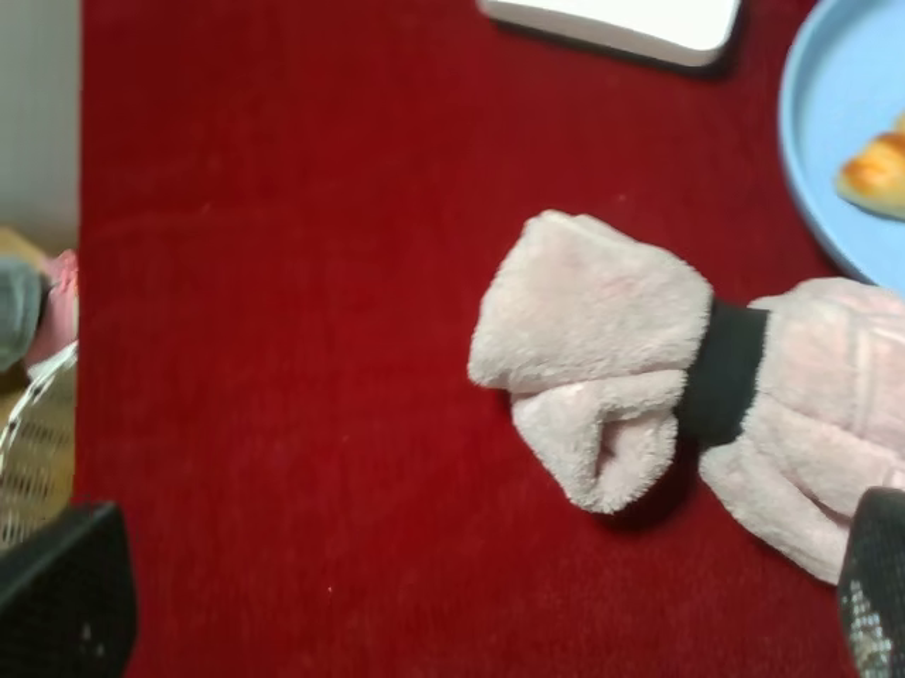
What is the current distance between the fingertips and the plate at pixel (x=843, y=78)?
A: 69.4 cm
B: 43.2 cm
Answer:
B
